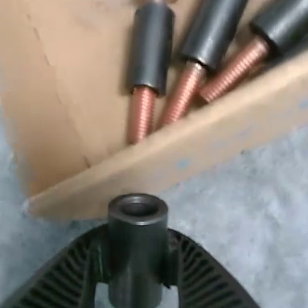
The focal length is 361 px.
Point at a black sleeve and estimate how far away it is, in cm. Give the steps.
Pixel: (134, 249)
Opposite edges: (109, 253), (171, 253)
Apparent size = 171 - 109 = 62 px
Actual size ~ 2.0 cm
Distance = focal length * actual size / apparent size = 361 * 2.0 / 62 = 11.6 cm
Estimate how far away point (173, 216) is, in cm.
14.9
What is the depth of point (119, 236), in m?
0.109
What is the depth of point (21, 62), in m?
0.158
